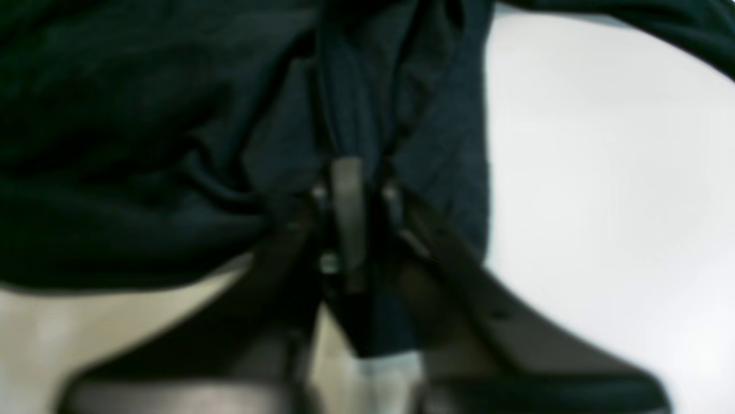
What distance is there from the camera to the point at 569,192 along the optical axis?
0.132 m

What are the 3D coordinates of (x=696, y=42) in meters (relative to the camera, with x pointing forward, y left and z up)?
(0.149, -0.160, 0.080)

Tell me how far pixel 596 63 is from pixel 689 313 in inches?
4.53

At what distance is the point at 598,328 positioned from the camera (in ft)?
0.379

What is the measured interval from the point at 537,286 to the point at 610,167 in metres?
0.063

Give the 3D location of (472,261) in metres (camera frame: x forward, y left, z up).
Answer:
(0.071, -0.023, -0.012)

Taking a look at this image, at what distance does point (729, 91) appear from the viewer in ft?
0.467

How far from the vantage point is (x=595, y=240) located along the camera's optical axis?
0.411 ft

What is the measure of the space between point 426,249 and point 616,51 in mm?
158

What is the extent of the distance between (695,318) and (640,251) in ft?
0.095

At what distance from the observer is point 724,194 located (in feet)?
0.420

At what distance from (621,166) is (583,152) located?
0.016 meters

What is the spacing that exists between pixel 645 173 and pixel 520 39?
0.279 ft

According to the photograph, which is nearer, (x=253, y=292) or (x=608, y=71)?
(x=253, y=292)

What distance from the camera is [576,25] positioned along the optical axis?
159 millimetres

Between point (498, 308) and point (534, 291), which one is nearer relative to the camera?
point (498, 308)

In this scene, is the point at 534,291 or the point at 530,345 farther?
the point at 534,291

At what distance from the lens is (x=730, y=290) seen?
11.7 cm

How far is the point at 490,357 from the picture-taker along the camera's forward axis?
50mm

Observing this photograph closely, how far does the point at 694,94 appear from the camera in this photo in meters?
0.143

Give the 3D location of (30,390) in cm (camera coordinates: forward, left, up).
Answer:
(12.3, 13.6, -7.4)
